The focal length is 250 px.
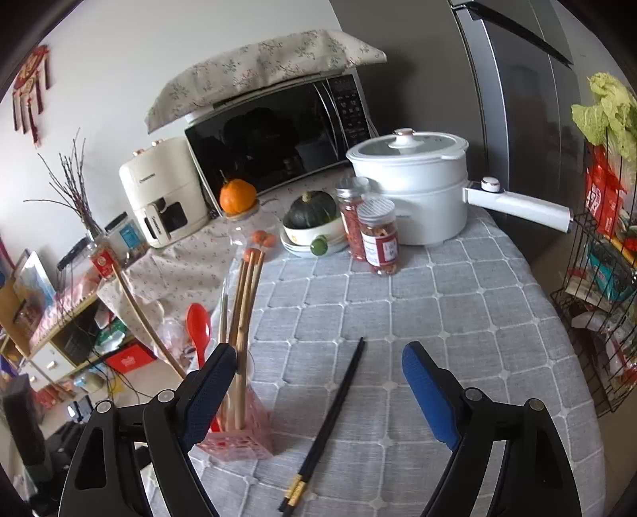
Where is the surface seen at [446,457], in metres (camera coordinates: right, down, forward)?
(0.125, 0.176, 0.172)

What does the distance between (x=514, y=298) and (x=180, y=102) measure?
717 mm

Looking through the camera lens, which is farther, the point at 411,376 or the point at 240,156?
the point at 240,156

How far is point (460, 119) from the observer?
1.411ft

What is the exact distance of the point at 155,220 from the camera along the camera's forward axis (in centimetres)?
50.9

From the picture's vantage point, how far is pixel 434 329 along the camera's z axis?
296 mm

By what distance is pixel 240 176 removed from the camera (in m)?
0.54

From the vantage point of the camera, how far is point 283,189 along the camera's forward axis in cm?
61.9

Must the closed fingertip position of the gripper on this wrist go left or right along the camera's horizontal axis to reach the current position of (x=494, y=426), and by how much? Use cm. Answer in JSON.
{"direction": "right", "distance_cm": 5.3}

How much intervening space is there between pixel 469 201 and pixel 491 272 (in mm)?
129

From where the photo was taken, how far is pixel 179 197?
1.841ft

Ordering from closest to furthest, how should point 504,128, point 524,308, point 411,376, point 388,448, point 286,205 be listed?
point 411,376 < point 388,448 < point 524,308 < point 504,128 < point 286,205

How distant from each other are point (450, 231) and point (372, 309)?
209 millimetres

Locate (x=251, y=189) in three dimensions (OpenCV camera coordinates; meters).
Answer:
(-0.143, -0.187, 0.467)

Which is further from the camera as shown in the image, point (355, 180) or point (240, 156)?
point (240, 156)

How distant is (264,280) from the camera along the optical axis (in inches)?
19.23

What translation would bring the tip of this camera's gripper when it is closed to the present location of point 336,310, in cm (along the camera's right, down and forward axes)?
(2.4, 1.1, 24.6)

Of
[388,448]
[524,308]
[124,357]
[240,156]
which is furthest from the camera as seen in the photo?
[124,357]

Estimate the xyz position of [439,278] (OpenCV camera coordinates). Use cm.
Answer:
(18.8, -0.2, 35.8)

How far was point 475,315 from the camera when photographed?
287mm

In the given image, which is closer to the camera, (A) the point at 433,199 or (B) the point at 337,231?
(A) the point at 433,199

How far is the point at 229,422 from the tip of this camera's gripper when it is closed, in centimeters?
13.6

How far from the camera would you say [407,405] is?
233 mm

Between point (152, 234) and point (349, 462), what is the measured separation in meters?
0.72

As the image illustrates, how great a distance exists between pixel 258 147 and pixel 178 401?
58.1 centimetres

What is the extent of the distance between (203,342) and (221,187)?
17.88 inches

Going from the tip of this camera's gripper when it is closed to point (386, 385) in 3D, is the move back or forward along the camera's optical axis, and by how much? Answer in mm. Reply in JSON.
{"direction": "forward", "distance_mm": 131}
